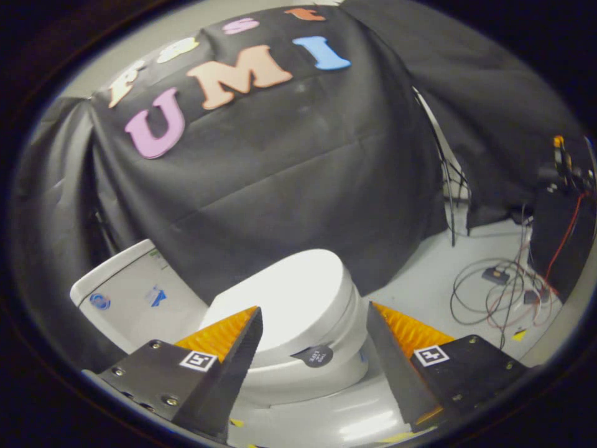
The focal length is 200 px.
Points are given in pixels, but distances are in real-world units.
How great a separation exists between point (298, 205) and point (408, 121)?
0.644m

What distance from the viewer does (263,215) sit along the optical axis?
0.762m

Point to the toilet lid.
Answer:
[291,298]

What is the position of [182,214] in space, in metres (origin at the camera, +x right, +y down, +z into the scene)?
(-0.477, -0.047, 0.741)

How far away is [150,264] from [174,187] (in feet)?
1.268

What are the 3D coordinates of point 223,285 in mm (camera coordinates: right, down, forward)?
(-347, 318, 848)

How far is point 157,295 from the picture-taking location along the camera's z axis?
0.425 metres

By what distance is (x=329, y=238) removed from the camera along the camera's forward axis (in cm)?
80.0

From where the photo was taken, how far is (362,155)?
2.318ft

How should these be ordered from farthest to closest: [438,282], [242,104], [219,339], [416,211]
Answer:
[416,211] > [438,282] > [242,104] > [219,339]

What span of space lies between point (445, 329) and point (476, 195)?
30.95 inches

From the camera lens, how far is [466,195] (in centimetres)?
96.1

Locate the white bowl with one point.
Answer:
[310, 376]

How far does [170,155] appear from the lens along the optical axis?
66.8 centimetres

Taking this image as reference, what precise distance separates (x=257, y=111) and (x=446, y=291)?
1.108 meters

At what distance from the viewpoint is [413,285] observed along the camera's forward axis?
0.781 m

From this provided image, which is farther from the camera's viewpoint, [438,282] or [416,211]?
[416,211]

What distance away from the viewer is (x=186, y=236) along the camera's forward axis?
76.9 cm

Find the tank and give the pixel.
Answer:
[124, 292]

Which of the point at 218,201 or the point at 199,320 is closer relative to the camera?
the point at 199,320
